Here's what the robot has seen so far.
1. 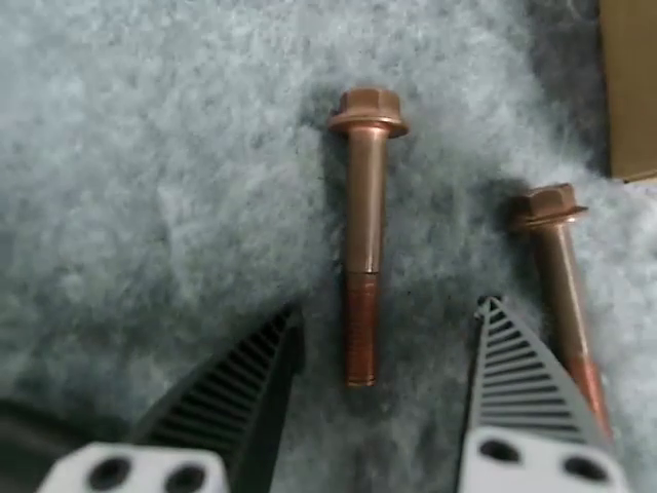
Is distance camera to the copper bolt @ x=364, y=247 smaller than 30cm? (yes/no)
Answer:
yes
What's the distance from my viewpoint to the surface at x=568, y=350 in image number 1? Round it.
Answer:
around 13cm
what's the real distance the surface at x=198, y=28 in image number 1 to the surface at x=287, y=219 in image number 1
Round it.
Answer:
around 6cm
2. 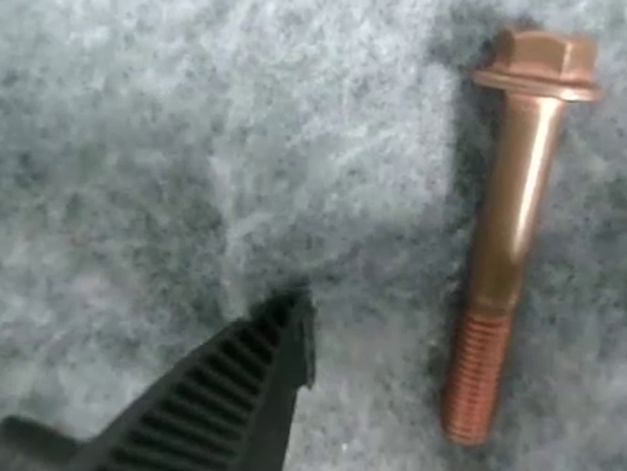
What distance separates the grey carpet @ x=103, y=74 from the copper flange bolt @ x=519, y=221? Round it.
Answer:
around 8cm
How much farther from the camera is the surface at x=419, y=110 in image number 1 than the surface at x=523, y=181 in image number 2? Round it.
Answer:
3cm
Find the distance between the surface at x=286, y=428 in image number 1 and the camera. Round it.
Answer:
around 13cm
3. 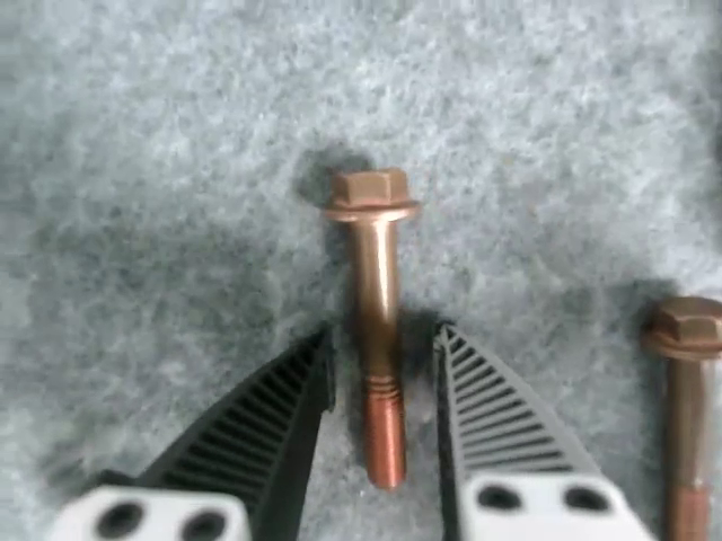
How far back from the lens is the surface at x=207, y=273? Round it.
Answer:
around 12cm
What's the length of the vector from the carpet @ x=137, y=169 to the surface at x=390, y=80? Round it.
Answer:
around 6cm
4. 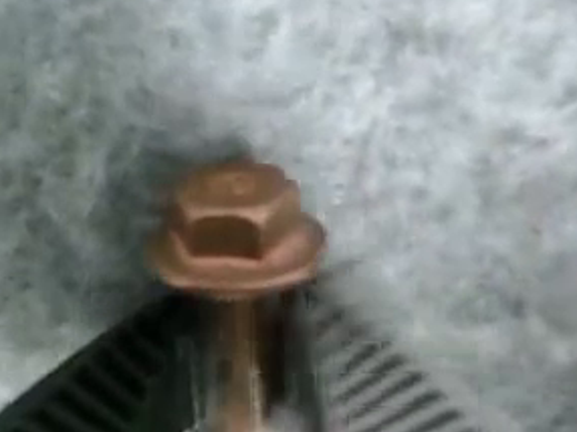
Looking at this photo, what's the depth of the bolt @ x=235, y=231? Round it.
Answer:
around 10cm
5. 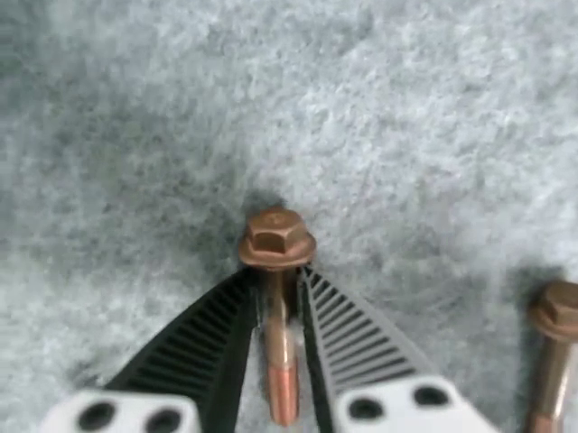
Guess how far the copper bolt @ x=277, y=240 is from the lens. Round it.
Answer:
around 10cm
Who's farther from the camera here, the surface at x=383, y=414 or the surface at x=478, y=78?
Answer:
the surface at x=478, y=78
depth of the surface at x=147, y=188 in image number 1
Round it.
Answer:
around 13cm
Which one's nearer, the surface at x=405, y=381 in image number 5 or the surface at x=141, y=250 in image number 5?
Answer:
the surface at x=405, y=381 in image number 5
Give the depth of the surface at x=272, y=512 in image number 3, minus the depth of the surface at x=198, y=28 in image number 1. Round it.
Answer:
-5cm
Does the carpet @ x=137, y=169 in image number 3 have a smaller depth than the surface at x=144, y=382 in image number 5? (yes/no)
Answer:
no
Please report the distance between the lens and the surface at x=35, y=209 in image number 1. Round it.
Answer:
around 12cm
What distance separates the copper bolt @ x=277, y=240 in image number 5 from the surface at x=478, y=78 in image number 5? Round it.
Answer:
around 6cm
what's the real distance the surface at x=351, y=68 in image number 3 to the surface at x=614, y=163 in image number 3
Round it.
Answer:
around 7cm
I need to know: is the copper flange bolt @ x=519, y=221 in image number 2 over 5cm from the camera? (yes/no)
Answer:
yes
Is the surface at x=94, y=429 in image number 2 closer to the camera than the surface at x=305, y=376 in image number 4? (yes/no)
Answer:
no
